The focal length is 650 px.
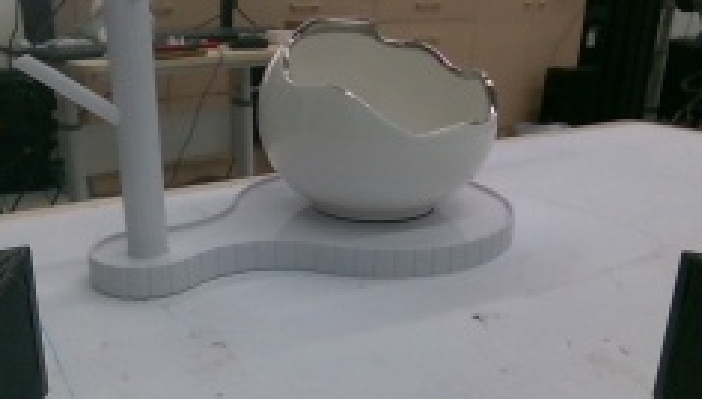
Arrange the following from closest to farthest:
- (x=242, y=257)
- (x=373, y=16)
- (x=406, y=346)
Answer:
(x=406, y=346), (x=242, y=257), (x=373, y=16)

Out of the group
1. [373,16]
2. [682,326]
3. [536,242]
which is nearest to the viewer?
[682,326]

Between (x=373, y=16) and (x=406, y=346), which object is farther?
(x=373, y=16)

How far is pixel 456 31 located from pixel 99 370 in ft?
10.242

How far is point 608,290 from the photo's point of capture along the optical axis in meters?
0.327

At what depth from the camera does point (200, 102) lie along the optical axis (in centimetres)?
222.0

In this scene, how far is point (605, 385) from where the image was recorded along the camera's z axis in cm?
24.5

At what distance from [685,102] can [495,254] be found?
406.4 cm

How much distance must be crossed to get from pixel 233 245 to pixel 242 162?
76.02 inches

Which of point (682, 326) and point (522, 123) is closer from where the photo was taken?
point (682, 326)

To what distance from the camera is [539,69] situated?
11.679ft

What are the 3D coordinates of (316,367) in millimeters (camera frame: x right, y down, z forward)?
(-14, 65, 244)

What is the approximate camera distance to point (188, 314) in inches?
11.07

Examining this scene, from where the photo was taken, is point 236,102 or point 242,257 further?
point 236,102

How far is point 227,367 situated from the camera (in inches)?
9.46

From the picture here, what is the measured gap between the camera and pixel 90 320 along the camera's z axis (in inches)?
10.63

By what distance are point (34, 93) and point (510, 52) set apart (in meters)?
2.275

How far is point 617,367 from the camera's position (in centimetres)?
25.8

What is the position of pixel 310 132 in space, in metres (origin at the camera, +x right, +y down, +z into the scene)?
(-0.022, -0.034, 0.338)

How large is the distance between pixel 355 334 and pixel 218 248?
91 mm

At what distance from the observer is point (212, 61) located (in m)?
1.537

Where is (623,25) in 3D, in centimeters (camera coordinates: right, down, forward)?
(59.4, -38.1, 151.6)

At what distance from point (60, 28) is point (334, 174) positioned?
70.39 inches
